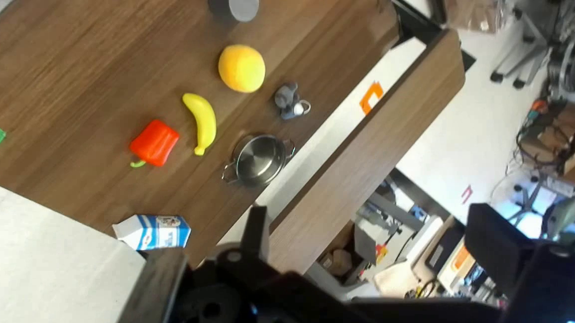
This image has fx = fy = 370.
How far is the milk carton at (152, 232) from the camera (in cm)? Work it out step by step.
True span ≈ 11.1 cm
Endpoints: (115, 232), (190, 232)
Span in pixels = 190 - 115 = 75 px
Distance = focal length * true span / span in pixels = 370 * 11.1 / 75 = 54.8 cm
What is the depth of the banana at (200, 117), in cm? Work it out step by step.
True span ≈ 8.1 cm
Endpoints: (195, 94), (207, 147)
Span in pixels = sqrt((207 - 195)^2 + (147 - 94)^2) = 54 px
Distance = focal length * true span / span in pixels = 370 * 8.1 / 54 = 55.5 cm
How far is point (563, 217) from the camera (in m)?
2.61
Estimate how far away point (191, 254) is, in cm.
66.0
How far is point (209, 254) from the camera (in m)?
0.68
